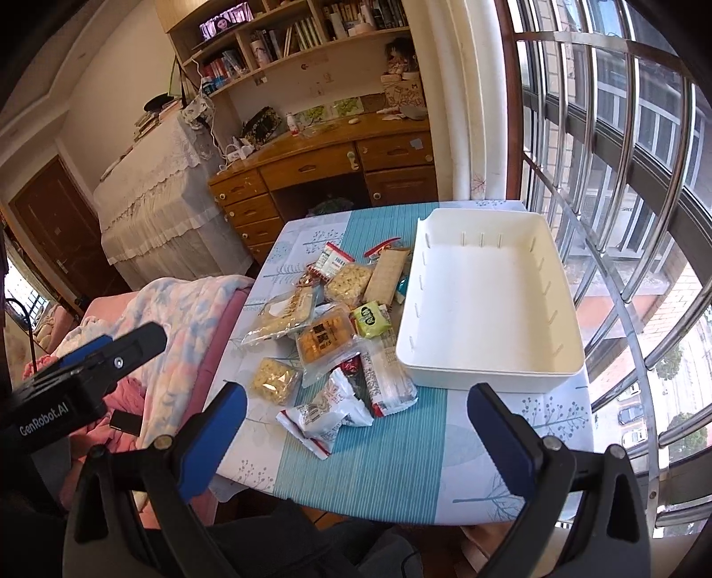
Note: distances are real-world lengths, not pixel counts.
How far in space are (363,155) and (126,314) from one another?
130.1cm

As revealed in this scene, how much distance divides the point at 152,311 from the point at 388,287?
3.389 ft

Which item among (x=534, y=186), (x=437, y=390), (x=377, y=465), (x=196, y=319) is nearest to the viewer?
(x=377, y=465)

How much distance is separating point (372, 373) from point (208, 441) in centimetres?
30.1

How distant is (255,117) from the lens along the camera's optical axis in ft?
4.085

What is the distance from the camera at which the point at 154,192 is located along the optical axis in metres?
1.260

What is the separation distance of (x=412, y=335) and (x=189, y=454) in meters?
0.375

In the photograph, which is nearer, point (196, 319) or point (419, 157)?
point (196, 319)

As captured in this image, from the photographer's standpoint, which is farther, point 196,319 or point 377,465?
point 196,319

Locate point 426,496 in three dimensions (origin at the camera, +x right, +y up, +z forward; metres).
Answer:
(0.089, -0.244, 0.279)

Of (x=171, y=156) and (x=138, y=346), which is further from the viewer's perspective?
(x=171, y=156)

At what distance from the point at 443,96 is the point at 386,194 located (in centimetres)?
73.3

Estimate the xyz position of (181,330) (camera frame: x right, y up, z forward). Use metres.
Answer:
(-0.583, -0.080, 0.769)

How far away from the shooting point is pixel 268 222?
142.3cm

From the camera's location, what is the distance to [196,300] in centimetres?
84.3

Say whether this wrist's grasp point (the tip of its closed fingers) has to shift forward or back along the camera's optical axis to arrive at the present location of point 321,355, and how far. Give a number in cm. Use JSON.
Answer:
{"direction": "forward", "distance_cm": 24.1}

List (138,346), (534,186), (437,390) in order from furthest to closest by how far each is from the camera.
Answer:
1. (534,186)
2. (437,390)
3. (138,346)

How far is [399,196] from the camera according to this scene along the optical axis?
46.34 inches

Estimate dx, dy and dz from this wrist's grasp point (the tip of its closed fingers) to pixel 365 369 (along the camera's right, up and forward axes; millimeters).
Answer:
(11, -52, 245)

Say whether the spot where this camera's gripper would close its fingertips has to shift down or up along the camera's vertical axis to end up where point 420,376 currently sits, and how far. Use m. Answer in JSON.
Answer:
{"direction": "down", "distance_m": 0.054}

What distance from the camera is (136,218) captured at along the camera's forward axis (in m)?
1.355

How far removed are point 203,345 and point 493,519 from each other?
81.9 centimetres

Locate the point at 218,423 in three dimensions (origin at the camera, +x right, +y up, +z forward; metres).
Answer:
(-0.052, -0.043, 0.085)

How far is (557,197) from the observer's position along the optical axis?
47.3 cm

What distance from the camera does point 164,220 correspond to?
132.5 centimetres

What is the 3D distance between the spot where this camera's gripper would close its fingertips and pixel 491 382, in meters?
0.246

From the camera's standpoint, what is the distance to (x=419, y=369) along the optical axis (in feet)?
1.012
